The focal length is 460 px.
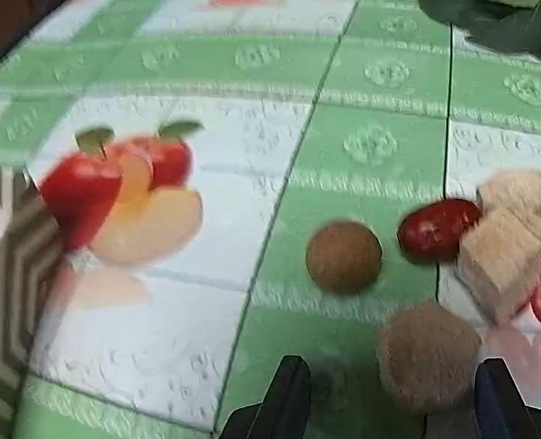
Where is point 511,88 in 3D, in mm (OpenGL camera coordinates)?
(112, 66, -195)

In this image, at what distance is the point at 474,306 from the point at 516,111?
0.105 metres

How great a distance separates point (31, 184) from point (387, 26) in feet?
0.651

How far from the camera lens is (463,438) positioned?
10.8 centimetres

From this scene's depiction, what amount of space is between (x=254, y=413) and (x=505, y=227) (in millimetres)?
83

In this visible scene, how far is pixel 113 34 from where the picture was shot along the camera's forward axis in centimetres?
28.4

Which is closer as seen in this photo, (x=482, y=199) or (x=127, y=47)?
(x=482, y=199)

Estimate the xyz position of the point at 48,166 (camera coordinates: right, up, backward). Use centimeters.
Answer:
(-11.0, 2.7, -20.8)

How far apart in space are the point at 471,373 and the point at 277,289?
2.61 inches

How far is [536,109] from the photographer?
184 millimetres

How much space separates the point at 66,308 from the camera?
15.6cm

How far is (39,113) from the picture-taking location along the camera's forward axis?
24.0 centimetres

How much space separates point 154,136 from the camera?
205 millimetres

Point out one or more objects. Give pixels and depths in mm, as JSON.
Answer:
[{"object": "greens", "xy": [516, 2], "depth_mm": 215}, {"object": "fuzzy brown ball", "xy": [429, 365], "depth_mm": 108}]

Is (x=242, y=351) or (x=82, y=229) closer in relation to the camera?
(x=242, y=351)

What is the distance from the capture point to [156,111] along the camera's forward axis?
0.712ft

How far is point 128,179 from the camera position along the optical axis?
0.191 meters

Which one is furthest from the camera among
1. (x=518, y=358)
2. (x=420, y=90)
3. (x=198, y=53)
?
(x=198, y=53)
